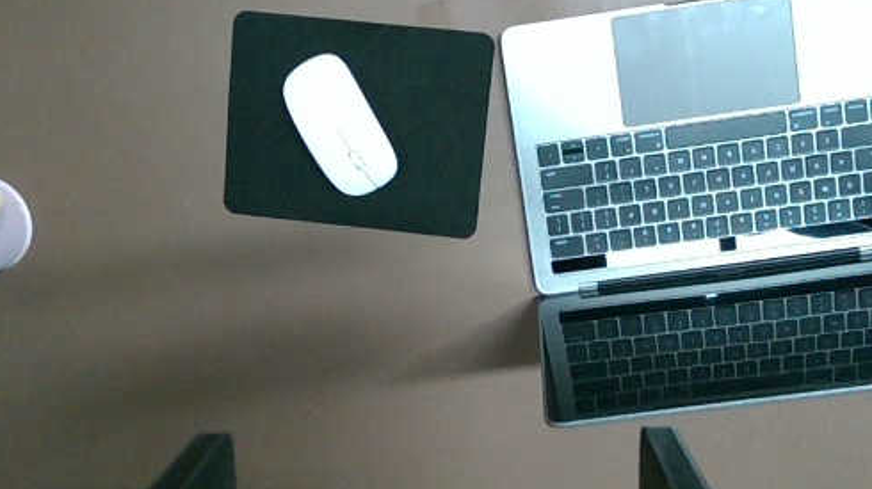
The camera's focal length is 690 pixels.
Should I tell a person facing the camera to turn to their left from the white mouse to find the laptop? yes
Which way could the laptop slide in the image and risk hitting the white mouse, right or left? left
